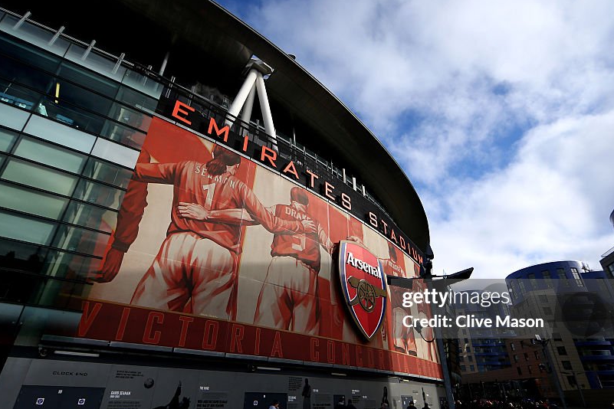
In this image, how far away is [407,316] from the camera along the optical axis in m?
29.7

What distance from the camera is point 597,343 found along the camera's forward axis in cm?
6400

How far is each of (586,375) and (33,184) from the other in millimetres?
90102

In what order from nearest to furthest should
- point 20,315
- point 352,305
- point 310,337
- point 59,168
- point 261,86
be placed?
point 20,315, point 59,168, point 310,337, point 352,305, point 261,86

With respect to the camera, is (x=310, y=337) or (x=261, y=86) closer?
(x=310, y=337)

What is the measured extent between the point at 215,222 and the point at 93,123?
308 inches

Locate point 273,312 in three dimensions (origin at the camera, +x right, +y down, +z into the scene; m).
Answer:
(-1.98, 6.52, 18.17)

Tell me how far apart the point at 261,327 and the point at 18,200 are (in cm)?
1251

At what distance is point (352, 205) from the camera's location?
29330 mm

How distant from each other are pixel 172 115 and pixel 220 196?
19.3ft

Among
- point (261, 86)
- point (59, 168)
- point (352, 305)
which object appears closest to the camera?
point (59, 168)

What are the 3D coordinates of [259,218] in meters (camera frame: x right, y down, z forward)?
(-3.09, 1.01, 20.45)

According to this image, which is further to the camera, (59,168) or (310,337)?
(310,337)

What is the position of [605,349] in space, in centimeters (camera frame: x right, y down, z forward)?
(6542, 3191, 6441)

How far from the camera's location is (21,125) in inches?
566

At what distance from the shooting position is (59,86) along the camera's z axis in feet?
53.7

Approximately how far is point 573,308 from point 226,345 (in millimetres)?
71508

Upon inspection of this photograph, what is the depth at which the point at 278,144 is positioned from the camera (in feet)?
86.4

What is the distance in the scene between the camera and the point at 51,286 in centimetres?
1265

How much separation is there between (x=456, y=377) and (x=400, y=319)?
31.0 m

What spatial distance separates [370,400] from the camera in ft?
71.4

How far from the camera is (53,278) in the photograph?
498 inches

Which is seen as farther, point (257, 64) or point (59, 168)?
point (257, 64)
